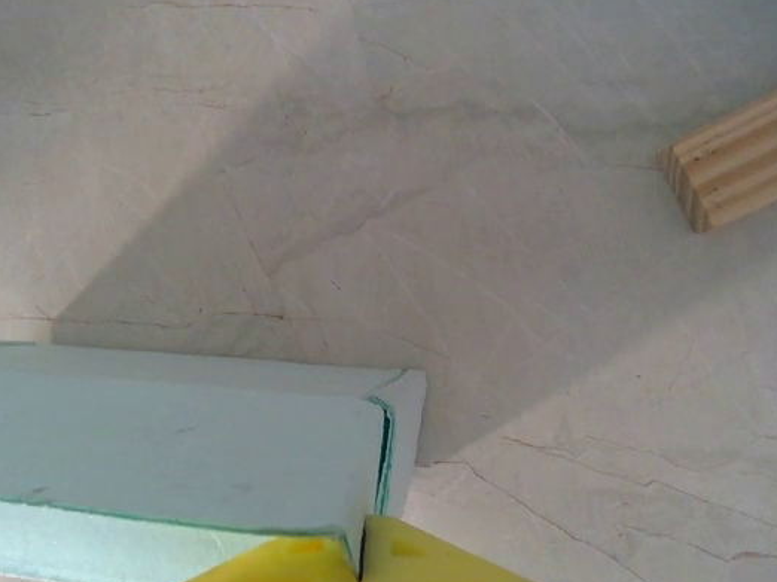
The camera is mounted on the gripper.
Determine if the end effector, advanced 5 centimeters along its pointing direction, would still be short of the block located at [756, 149].

yes

What lateral offset separates the block located at [756, 149] from the gripper's fingertips? Roughly is fine.

right: 12 centimeters

in gripper-cam coordinates, is the block located at [756, 149] an up move or a down move?

up

